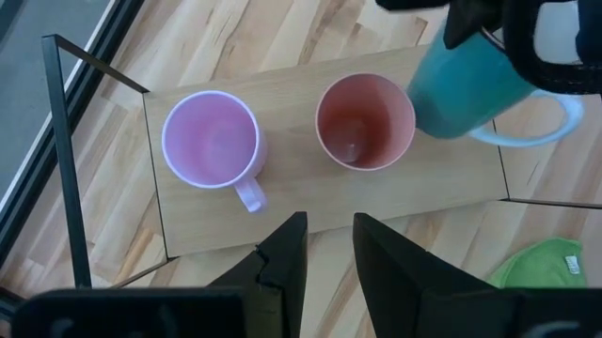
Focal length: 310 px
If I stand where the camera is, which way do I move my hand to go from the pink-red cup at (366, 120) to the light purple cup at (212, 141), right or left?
Left.
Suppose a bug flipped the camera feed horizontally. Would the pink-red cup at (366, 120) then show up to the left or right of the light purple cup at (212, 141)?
Left.
